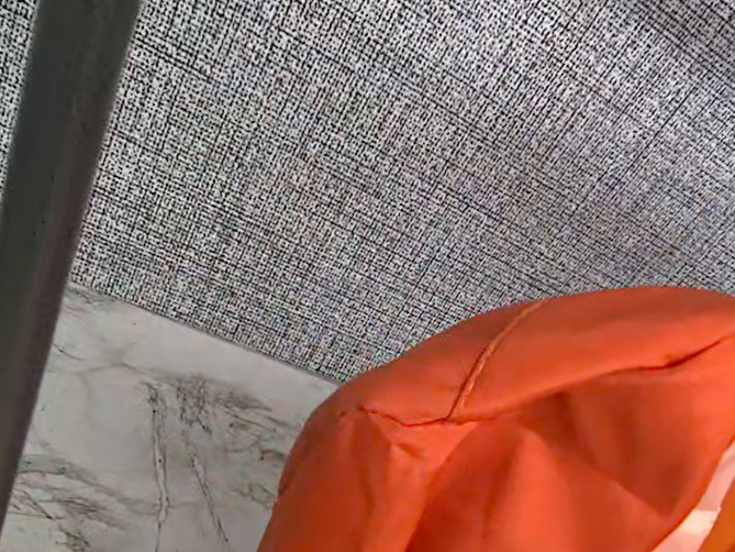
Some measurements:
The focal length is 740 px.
Q: How far does the surface at (381,127) lie from the point of view of this shot (inches)?
A: ~24.2 inches
Q: Camera-wise, the surface at (642,324) or the surface at (415,74), which is closer?
A: The surface at (642,324)
Q: The surface at (705,262) — depth (inches)?
A: ~28.4 inches
Q: how far is it the surface at (263,211) to the surface at (419,334)
(Unit: inches)
A: ~7.4 inches
